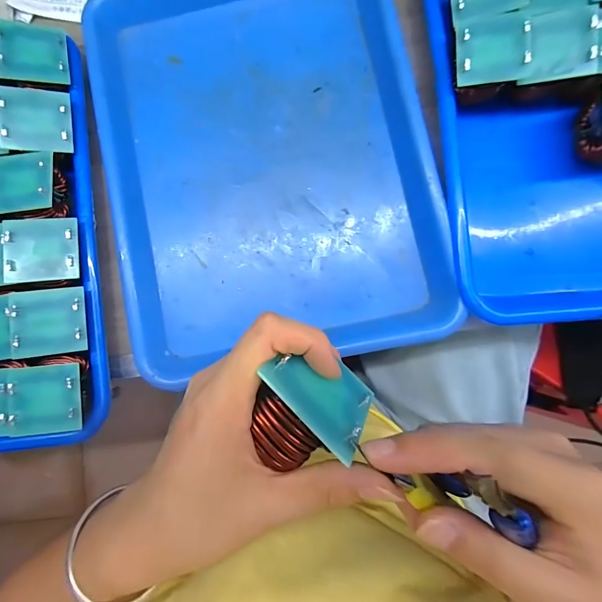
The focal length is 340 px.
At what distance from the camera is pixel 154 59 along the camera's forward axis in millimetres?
258

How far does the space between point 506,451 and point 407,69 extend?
0.253 metres

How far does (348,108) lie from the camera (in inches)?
10.74

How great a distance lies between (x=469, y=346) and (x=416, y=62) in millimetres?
260

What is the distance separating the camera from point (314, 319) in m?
0.271

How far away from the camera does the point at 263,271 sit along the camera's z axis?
271 mm

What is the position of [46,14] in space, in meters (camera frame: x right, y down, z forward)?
(-0.235, -0.265, 0.259)

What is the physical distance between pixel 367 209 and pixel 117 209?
19.7 cm

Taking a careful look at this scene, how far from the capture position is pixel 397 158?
267 millimetres

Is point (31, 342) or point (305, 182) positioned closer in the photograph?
point (31, 342)

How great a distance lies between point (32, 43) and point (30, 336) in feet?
0.721

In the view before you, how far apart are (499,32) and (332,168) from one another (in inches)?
5.60

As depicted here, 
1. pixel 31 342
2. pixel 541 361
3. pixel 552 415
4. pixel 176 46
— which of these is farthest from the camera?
pixel 552 415

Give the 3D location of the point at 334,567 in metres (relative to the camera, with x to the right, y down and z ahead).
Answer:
(0.015, 0.139, 0.198)

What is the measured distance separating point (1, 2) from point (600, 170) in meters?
0.520

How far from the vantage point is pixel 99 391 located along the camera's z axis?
0.243 meters

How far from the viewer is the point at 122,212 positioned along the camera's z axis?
238mm

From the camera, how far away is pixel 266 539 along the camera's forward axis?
0.199 meters

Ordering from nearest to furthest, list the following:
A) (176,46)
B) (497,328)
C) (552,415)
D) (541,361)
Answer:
1. (176,46)
2. (497,328)
3. (541,361)
4. (552,415)

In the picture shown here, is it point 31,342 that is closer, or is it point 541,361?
point 31,342

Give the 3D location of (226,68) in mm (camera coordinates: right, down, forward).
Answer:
(-67, -207, 271)

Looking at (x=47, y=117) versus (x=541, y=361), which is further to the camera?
(x=541, y=361)

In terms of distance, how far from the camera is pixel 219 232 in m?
0.270
